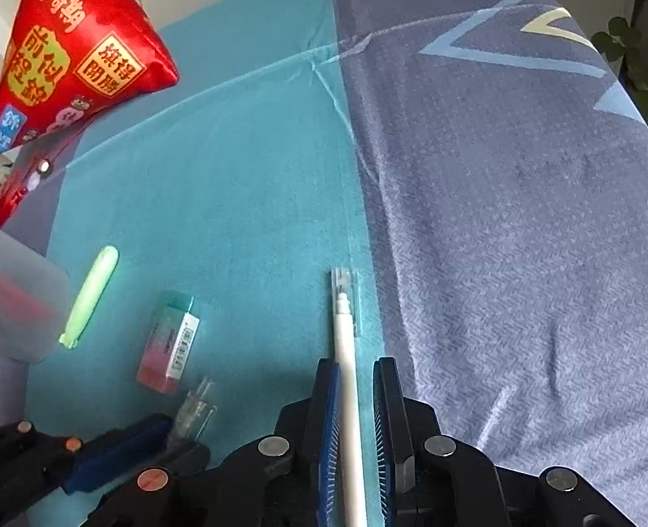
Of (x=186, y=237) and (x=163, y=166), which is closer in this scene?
(x=186, y=237)

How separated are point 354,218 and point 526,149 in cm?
8.7

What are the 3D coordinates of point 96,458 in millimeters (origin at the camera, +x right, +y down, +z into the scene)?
(-91, 75, 123)

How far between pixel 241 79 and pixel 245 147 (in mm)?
69

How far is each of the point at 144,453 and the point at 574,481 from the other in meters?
0.159

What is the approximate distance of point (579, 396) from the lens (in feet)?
0.370

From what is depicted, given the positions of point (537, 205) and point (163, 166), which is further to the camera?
point (163, 166)

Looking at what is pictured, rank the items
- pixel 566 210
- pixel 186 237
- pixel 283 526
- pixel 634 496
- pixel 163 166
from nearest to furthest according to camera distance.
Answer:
pixel 283 526, pixel 634 496, pixel 566 210, pixel 186 237, pixel 163 166

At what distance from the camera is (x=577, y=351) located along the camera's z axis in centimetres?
11.9

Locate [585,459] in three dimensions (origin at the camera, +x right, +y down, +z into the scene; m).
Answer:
(0.088, 0.068, 0.102)

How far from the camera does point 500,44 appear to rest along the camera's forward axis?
0.619 ft

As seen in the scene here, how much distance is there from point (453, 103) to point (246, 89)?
0.135 m

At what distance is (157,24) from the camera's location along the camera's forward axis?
0.525 meters

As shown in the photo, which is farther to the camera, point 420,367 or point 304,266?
point 304,266

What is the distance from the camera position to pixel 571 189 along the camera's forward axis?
0.144 metres

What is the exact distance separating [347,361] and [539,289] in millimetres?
79

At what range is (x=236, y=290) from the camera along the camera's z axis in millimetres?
180

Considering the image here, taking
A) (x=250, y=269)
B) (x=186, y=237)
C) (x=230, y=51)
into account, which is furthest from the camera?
(x=230, y=51)

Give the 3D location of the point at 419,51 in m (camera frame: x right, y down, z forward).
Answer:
(0.054, -0.126, 0.205)

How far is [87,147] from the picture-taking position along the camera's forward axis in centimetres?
29.7

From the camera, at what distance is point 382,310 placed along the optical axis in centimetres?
15.3

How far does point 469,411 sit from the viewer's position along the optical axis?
12.5 cm

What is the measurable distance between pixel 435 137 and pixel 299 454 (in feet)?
0.504
